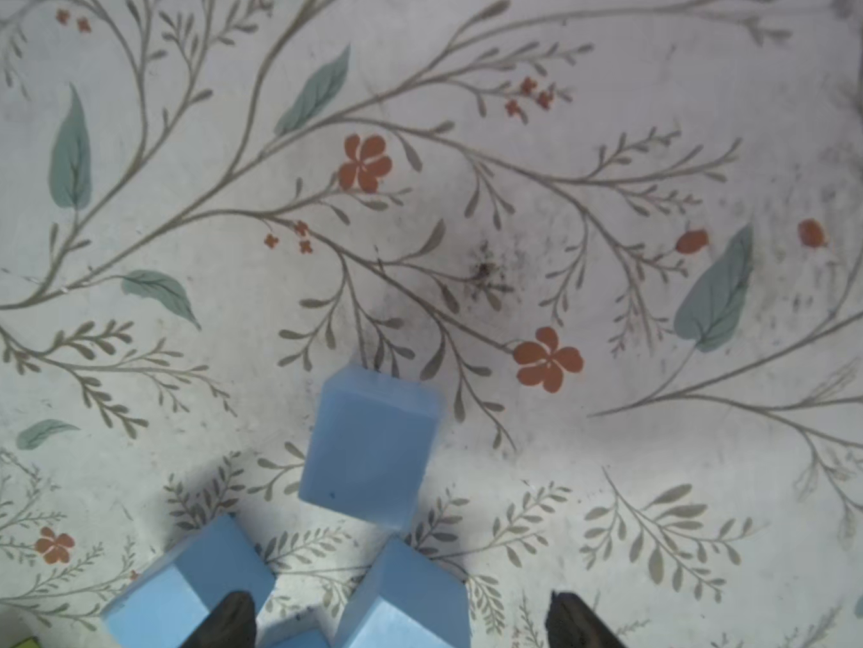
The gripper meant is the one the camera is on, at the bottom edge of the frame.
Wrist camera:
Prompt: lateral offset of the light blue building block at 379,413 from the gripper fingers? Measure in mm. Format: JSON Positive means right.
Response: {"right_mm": -7}

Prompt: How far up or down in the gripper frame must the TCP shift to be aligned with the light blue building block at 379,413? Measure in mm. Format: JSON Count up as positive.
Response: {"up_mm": 32}

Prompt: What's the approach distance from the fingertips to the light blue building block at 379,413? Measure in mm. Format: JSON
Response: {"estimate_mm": 29}

